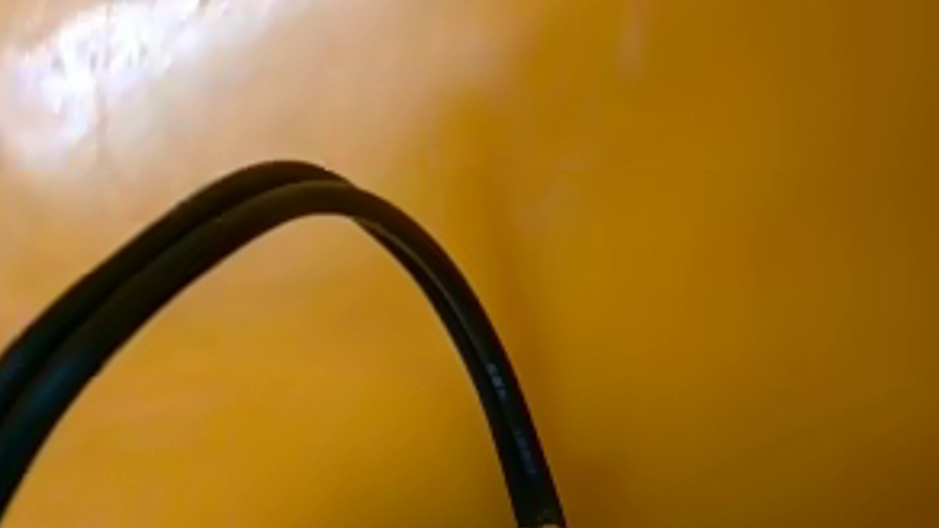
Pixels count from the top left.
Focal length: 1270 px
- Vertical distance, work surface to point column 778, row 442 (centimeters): 0.0
